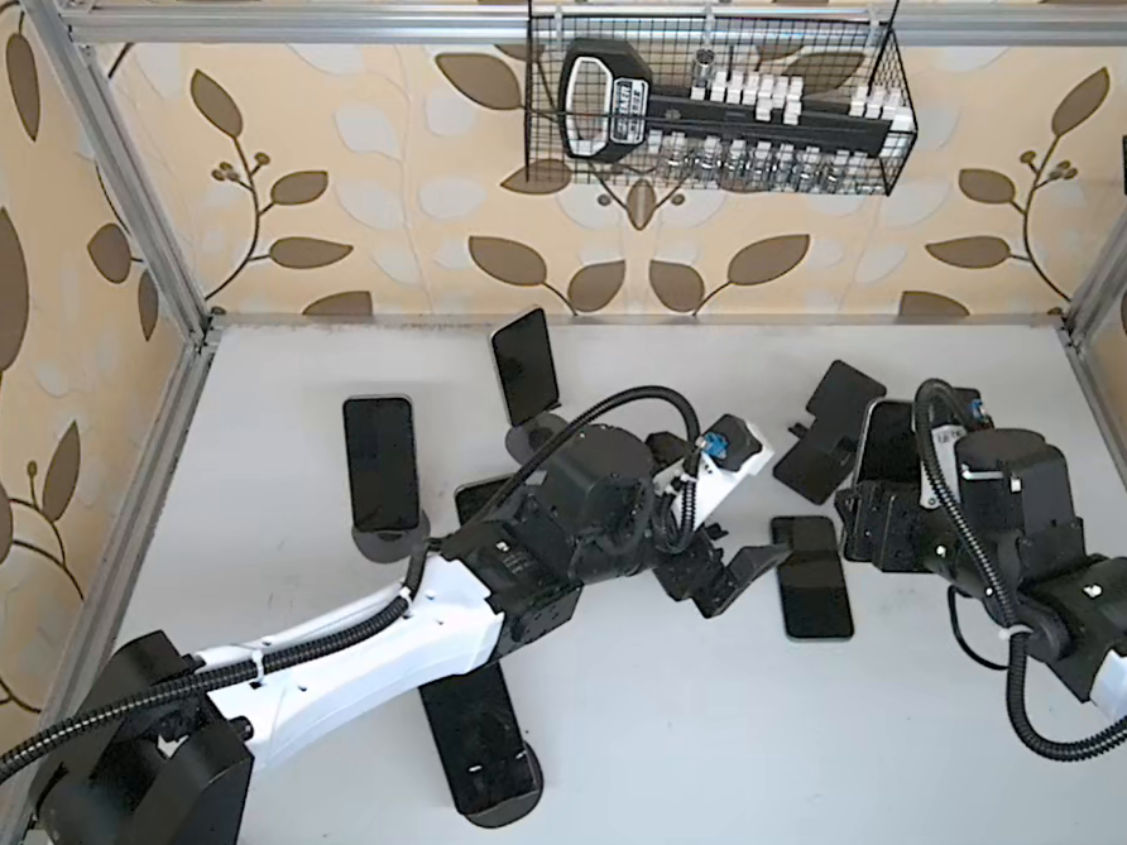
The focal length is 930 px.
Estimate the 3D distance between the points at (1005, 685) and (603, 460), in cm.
27.6
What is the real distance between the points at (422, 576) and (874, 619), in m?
0.564
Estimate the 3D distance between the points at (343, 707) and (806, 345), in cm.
87.7
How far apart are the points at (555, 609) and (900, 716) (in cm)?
46.0
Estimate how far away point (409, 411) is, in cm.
93.8
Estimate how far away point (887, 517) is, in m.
0.711
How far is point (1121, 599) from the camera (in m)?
0.555
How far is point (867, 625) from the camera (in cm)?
95.1
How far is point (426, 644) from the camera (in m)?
0.535
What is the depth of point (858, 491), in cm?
75.9
